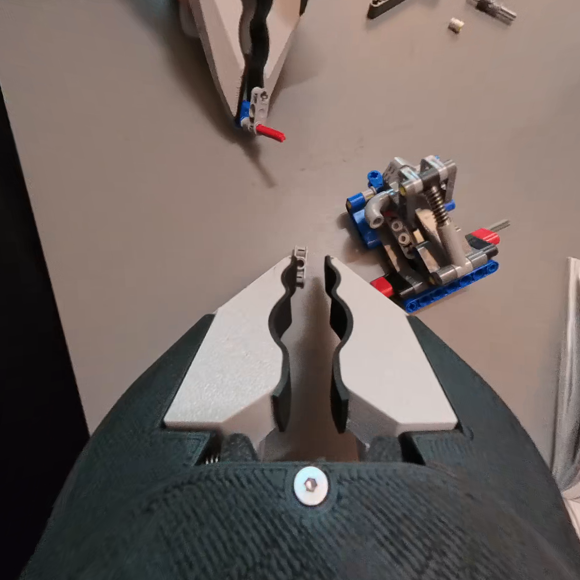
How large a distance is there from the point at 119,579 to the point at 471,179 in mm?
230

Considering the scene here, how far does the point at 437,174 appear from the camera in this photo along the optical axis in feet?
0.39

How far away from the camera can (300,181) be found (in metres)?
0.18

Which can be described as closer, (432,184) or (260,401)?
(260,401)

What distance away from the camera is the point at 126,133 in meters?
0.19

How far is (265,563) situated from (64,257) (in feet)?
0.62

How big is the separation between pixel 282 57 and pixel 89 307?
18.1 centimetres

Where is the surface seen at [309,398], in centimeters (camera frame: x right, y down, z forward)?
(1.2, 5.9, 15.8)

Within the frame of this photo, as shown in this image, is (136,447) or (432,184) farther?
(432,184)

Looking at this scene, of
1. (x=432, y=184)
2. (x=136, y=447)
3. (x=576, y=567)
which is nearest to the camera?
(x=576, y=567)

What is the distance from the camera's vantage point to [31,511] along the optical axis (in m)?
0.15

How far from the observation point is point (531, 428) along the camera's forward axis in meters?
0.15

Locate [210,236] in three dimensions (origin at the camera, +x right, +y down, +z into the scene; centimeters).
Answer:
(-4.6, -3.2, 17.6)

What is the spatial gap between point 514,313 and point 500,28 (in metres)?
0.22

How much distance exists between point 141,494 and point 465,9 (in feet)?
1.11

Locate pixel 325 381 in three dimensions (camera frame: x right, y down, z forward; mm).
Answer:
(21, 50, 159)

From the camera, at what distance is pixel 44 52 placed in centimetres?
20.1

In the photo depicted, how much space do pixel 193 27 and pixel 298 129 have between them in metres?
0.08

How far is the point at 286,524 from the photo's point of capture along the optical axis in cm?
4.6

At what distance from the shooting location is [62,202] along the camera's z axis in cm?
18.1

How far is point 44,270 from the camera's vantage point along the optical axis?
17.7 cm

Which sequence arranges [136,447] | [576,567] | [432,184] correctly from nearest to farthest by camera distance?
[576,567], [136,447], [432,184]
